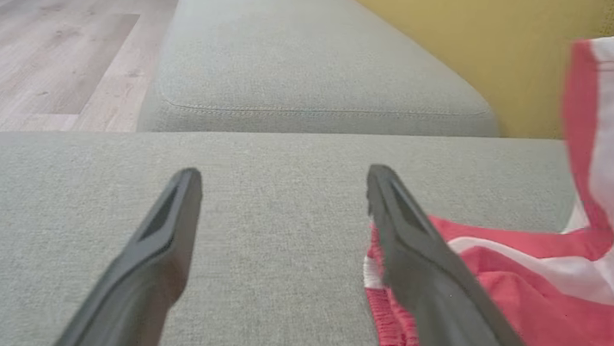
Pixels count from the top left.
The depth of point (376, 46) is thirty-one inches.
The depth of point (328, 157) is sixteen inches.
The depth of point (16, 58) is fifty-eight inches.
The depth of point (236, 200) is thirteen inches.
